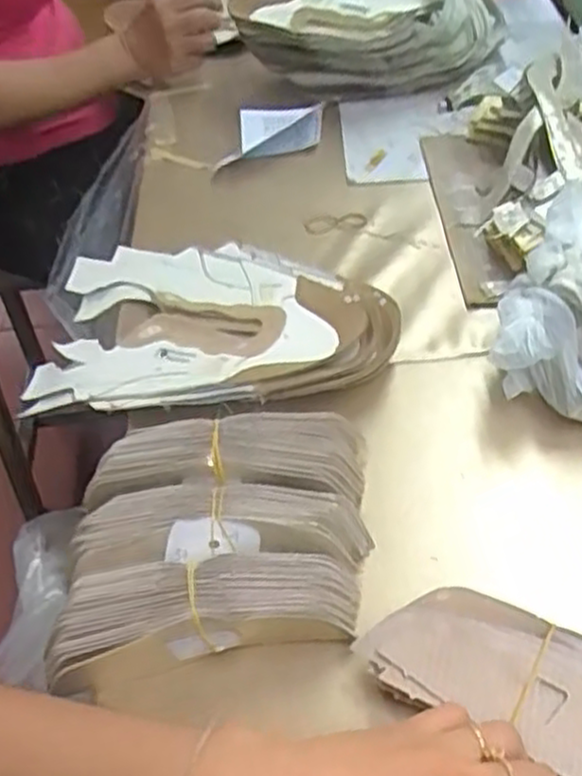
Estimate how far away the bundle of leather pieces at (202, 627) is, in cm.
43.2
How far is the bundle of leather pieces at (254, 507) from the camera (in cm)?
46.2
